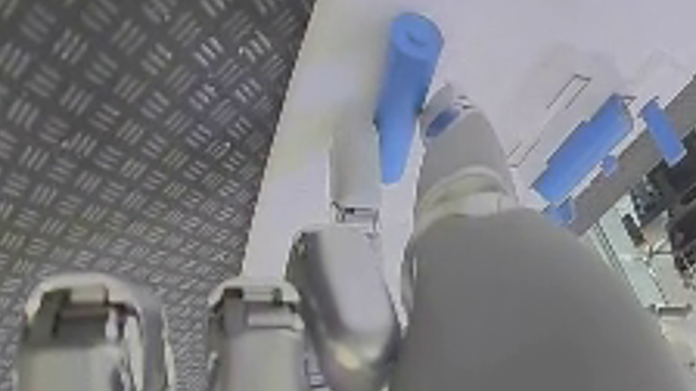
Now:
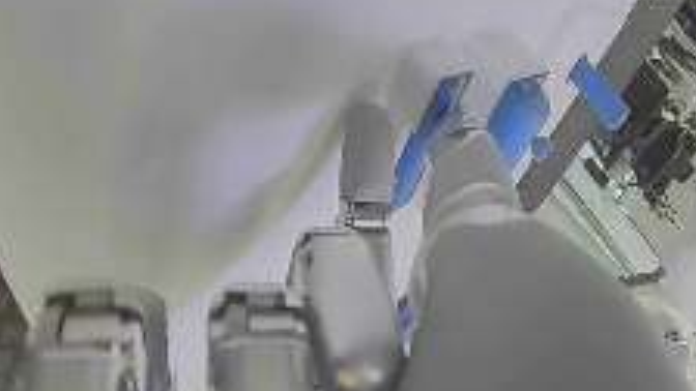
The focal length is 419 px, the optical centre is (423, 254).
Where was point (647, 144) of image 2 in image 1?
[686, 211]
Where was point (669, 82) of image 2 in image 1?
out of view
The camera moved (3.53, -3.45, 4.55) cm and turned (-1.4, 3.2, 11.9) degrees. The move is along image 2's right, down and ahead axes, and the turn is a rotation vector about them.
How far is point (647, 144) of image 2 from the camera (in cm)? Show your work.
Same point in image 1: (686, 211)
Lens distortion: too large to triangulate
Estimated depth ≈ 168.2 cm
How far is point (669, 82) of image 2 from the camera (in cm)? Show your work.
Same point in image 1: out of view, so can't triangulate
Estimated depth ≈ 161.8 cm
